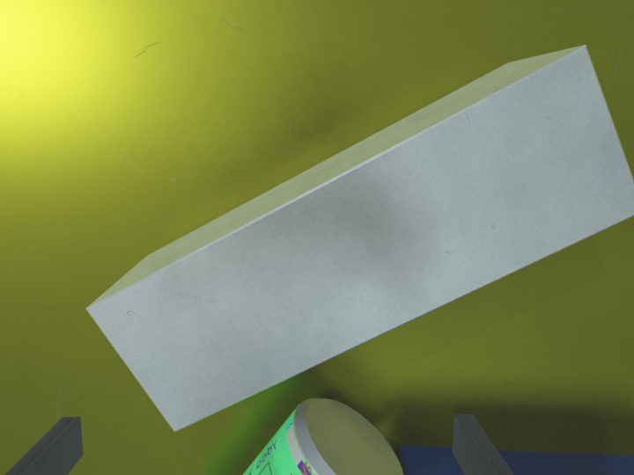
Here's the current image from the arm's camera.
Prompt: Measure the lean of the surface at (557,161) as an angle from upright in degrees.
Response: approx. 90°

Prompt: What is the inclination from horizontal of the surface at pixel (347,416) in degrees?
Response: approx. 90°

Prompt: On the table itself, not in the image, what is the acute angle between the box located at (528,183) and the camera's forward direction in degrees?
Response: approx. 61°

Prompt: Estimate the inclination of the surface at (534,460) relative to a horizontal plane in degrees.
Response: approx. 90°

